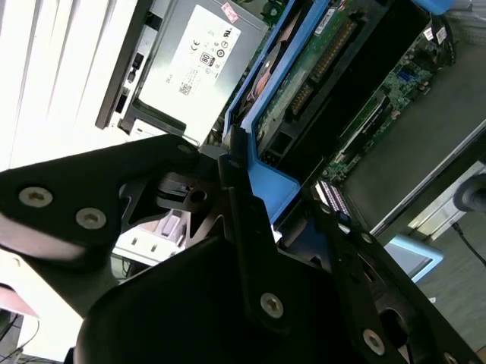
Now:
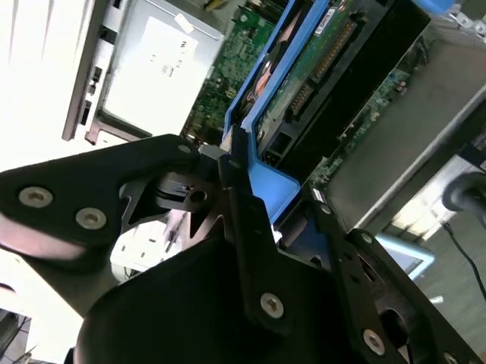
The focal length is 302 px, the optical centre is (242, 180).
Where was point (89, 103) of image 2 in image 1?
[128, 90]
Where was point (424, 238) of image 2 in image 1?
[433, 237]
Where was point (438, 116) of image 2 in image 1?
[468, 115]
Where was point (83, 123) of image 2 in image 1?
[119, 111]
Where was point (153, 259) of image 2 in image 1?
[164, 254]
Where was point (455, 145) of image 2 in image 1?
[485, 143]
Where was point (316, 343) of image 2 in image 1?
on the gripper
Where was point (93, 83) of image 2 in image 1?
[133, 69]
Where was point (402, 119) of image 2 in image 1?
[426, 118]
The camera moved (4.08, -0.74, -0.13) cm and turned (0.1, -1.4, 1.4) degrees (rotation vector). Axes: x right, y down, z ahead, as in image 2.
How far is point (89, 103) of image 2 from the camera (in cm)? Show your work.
Match in image 1: (128, 90)
Lens distortion: small
Without the rotation = (128, 90) rotated by (-0.1, 1.4, -1.4) degrees = (134, 94)
Disparity in x = 134 - 89 = 45 px
Pixels from centre = 134 - 242 = -108 px
Depth = (focal length * move right - pixels from centre * move ahead) / disparity = (302 * 4.08 - (-108) * (-0.13)) / 45 = (1232.16 - 14.04) / 45 = 1218.12 / 45 = 27.1 cm
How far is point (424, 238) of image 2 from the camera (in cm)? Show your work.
Match in image 1: (433, 237)
Lens distortion: small
Without the rotation = (433, 237) rotated by (-0.1, 1.4, -1.4) degrees = (445, 234)
Disparity in x = 445 - 424 = 21 px
Pixels from centre = 445 - 242 = 203 px
Depth = (focal length * move right - pixels from centre * move ahead) / disparity = (302 * 4.08 - 203 * (-0.13)) / 21 = (1232.16 - (-26.39)) / 21 = 1258.55 / 21 = 59.9 cm
